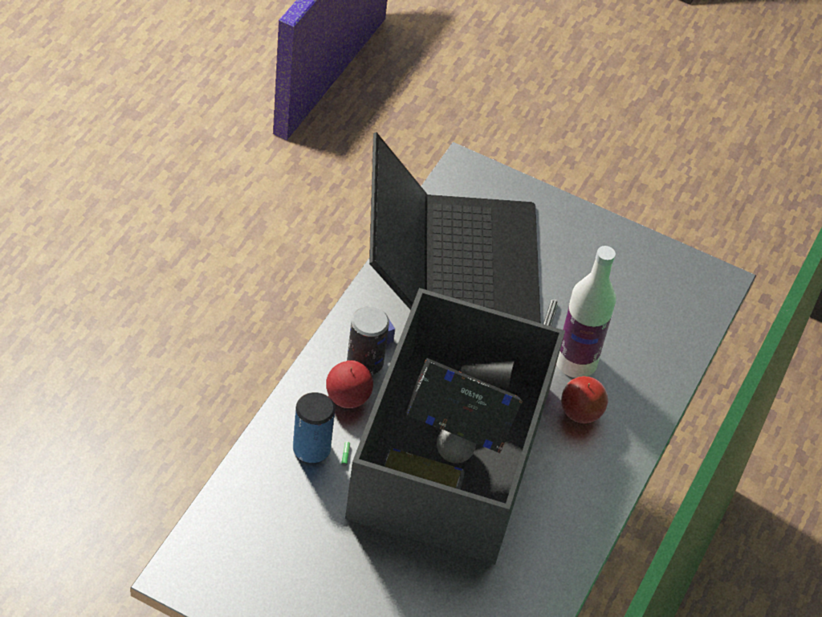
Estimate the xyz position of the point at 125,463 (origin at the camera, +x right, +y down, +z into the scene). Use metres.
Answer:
(-0.601, 0.327, 3.846)

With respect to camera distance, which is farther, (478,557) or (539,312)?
(539,312)

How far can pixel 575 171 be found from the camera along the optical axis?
4501 millimetres

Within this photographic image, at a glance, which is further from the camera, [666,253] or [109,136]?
[109,136]

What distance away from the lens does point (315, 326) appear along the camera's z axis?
412.2 cm

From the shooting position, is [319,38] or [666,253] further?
[319,38]

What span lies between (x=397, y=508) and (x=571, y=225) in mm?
786

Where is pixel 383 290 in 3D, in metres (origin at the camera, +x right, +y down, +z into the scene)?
(-0.051, -0.033, 3.344)

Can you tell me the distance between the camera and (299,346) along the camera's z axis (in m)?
4.082

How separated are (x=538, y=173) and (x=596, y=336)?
4.496 ft

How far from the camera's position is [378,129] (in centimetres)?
452.6

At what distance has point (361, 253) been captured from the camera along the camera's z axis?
427.0 centimetres

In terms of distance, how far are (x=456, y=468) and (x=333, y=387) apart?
258 mm

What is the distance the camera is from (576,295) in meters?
3.125

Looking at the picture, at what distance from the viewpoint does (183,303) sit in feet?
13.542

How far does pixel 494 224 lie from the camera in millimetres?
3455

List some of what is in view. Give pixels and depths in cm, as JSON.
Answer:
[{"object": "laptop", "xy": [451, 242], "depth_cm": 341.7}, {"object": "can", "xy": [313, 426], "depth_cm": 300.6}]

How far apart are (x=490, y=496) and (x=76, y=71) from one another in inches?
77.93
